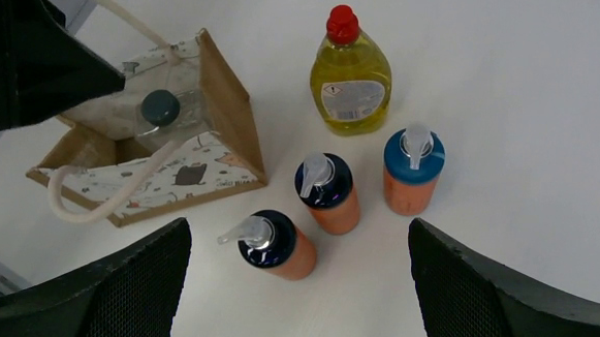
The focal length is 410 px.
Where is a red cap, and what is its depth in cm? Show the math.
Pixel: (343, 30)
Endpoints: (342, 5), (342, 43)
Span in the image = 43 - 5 = 38 px
True span ≈ 3.3 cm
Depth = focal length * true span / span in the image = 410 * 3.3 / 38 = 35.6 cm
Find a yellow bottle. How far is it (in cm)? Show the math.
Pixel: (350, 77)
Endpoints: (312, 70), (389, 70)
Span in the image = 389 - 312 = 77 px
True span ≈ 8.3 cm
Depth = focal length * true span / span in the image = 410 * 8.3 / 77 = 44.2 cm
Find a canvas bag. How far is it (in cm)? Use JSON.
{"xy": [125, 191], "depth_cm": 32.2}
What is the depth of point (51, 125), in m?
0.634
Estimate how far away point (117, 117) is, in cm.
52.6
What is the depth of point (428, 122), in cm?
52.5
